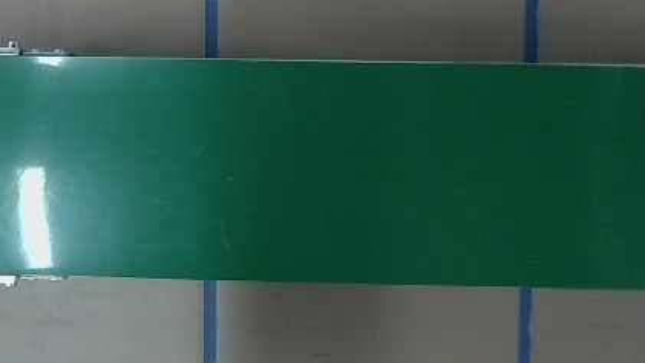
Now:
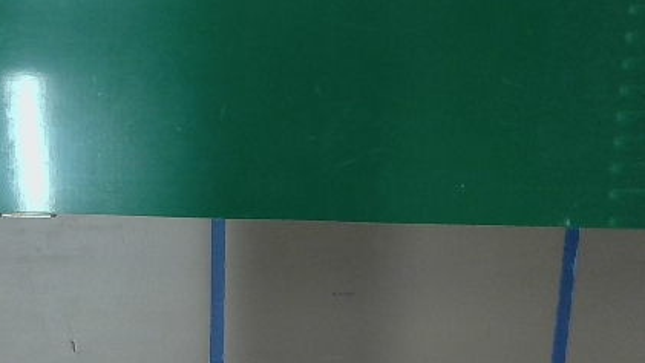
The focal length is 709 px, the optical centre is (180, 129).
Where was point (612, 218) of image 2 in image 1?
[551, 278]
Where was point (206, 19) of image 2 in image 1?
[196, 108]
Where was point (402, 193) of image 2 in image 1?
[367, 257]
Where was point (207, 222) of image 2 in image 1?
[200, 289]
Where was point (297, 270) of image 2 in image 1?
[282, 332]
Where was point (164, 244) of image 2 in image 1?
[162, 309]
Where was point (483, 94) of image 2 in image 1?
[432, 170]
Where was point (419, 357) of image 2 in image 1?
out of view
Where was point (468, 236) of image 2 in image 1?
[433, 301]
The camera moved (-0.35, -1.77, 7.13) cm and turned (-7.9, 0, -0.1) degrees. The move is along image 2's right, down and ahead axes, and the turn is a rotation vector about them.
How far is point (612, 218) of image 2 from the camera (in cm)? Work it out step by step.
Same point in image 1: (551, 278)
Lens distortion: small
Without the rotation = (551, 278) rotated by (7.9, 0, 0.1) degrees = (544, 179)
Shift in x = 544 - 612 = -68 px
Pixels from centre = 544 - 180 = 364 px
Depth = (focal length * move right - pixels from centre * move ahead) / shift = (709 * (-0.35) - 364 * 7.13) / (-68) = (-248.15 - 2595.32) / (-68) = -2843.47 / (-68) = 41.8 cm
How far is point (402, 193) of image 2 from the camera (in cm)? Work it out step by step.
Same point in image 1: (367, 257)
Lens distortion: small
Without the rotation = (367, 257) rotated by (7.9, 0, 0.1) degrees = (364, 158)
Shift in x = 364 - 402 = -38 px
Pixels from centre = 364 - 180 = 184 px
Depth = (focal length * move right - pixels from centre * move ahead) / shift = (709 * (-0.35) - 184 * 7.13) / (-38) = (-248.15 - 1311.92) / (-38) = -1560.07 / (-38) = 41.1 cm
